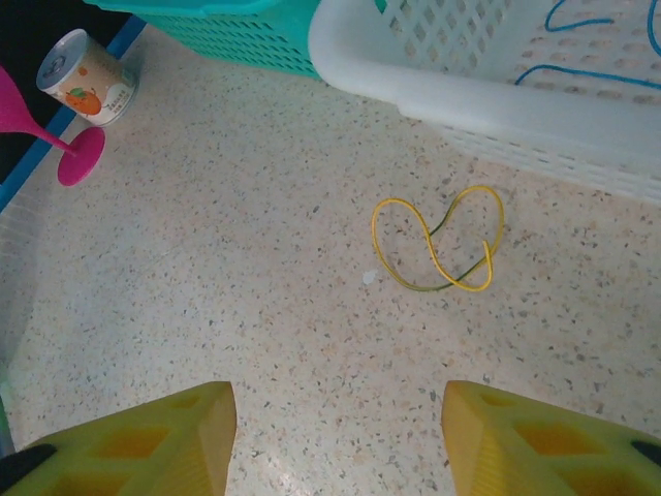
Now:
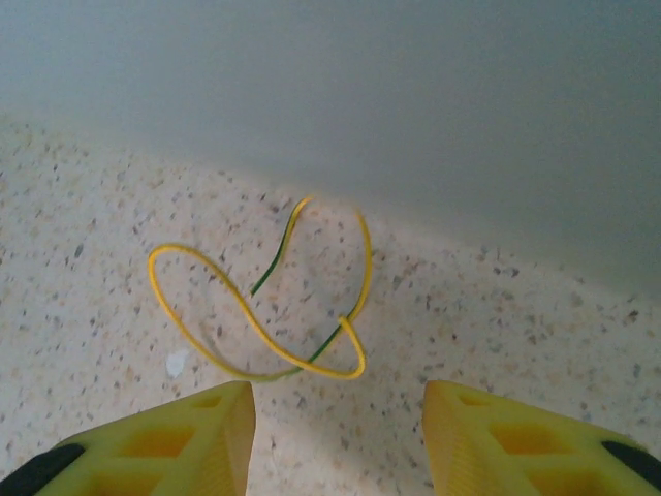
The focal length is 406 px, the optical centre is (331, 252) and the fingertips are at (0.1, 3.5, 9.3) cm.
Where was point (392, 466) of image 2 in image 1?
[498, 346]
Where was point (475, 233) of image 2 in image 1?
[572, 220]
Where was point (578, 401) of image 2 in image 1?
[625, 321]
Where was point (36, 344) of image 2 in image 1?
[283, 258]
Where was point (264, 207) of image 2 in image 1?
[437, 194]
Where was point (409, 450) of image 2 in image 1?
[510, 338]
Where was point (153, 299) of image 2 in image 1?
[359, 240]
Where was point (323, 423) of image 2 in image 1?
[457, 318]
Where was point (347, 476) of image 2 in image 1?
[468, 349]
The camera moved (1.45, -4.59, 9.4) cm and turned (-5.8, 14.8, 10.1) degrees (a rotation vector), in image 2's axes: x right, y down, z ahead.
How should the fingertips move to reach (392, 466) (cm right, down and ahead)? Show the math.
Same point in image 1: (498, 346)
Lens distortion: small
Corrected for the turn = (498, 346) rotated by (5.8, -14.8, -10.1) degrees = (393, 279)
Shift in y = 279 − 466 = -187 px
Pixels from centre = 279 − 252 = 27 px
Depth = (focal length × move down − pixels from centre × move ahead) ÷ shift = (406 × (-4.59) − 27 × 9.4) ÷ (-187) = (-1863.54 − 253.8) ÷ (-187) = -2117.34 ÷ (-187) = 11.3 cm
Right of the camera = (x − centre x) × depth ÷ focal length = (392 − 331) × 11.3 ÷ 406 = 1.7 cm
Down from the camera = (y − centre y) × depth ÷ focal length = (466 − 252) × 11.3 ÷ 406 = 6.0 cm
Offset = (right, down, depth) − fingertips = (1.7, 6.0, 11.3) − (0.1, 3.5, 9.3) = (1.6, 2.5, 2.0) cm
Between the fingers? no
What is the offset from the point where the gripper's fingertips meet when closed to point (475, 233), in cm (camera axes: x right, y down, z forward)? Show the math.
Same point in image 1: (572, 220)
Lens distortion: small
Corrected for the turn = (572, 220) rotated by (5.8, -14.8, -10.1) degrees = (438, 154)
Shift in y = 154 − 233 = -79 px
Pixels from centre = 154 − 252 = -98 px
Depth = (focal length × move down − pixels from centre × move ahead) ÷ shift = (406 × (-4.59) − (-98) × 9.4) ÷ (-79) = (-1863.54 − (-921.2)) ÷ (-79) = -942.34 ÷ (-79) = 11.9 cm
Right of the camera = (x − centre x) × depth ÷ focal length = (475 − 331) × 11.9 ÷ 406 = 4.2 cm
Down from the camera = (y − centre y) × depth ÷ focal length = (233 − 252) × 11.9 ÷ 406 = -0.6 cm
Offset = (right, down, depth) − fingertips = (4.2, -0.6, 11.9) − (0.1, 3.5, 9.3) = (4.1, -4.1, 2.6) cm
Between the fingers? no
